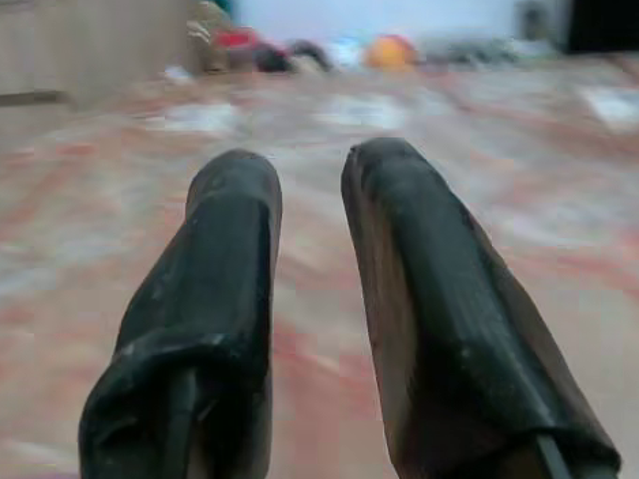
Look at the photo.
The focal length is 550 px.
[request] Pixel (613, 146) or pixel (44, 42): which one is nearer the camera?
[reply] pixel (613, 146)
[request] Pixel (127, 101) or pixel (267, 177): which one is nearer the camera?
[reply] pixel (267, 177)
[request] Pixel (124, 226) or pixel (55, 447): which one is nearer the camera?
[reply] pixel (55, 447)
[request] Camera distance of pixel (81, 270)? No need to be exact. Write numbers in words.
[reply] forty-three centimetres
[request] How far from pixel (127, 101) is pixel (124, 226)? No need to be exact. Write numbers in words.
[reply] sixty-one centimetres
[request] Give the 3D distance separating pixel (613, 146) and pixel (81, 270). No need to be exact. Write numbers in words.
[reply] forty-eight centimetres
